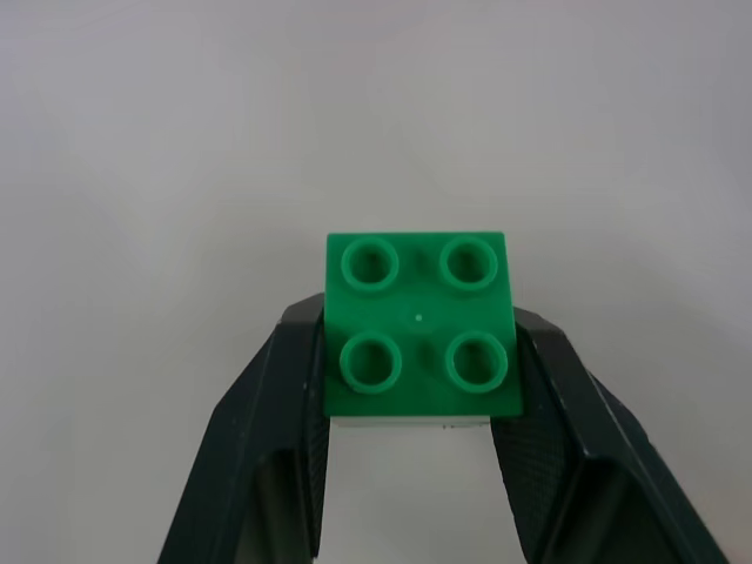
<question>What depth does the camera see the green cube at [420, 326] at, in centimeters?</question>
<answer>8</answer>
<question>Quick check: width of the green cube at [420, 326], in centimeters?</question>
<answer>3</answer>
